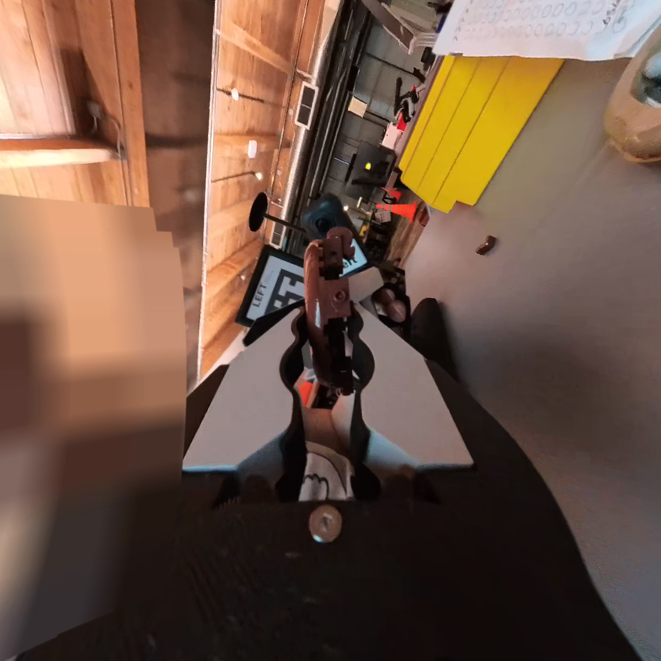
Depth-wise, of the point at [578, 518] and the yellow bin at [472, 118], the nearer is the point at [578, 518].
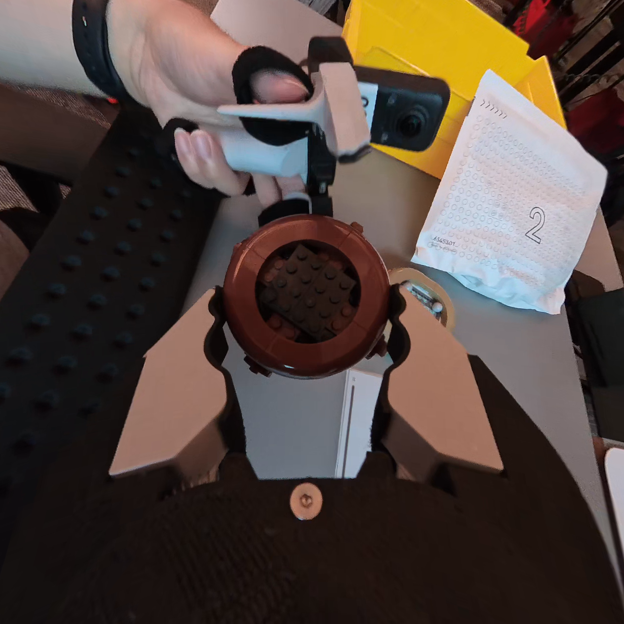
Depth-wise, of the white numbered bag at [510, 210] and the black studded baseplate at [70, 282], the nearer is the black studded baseplate.
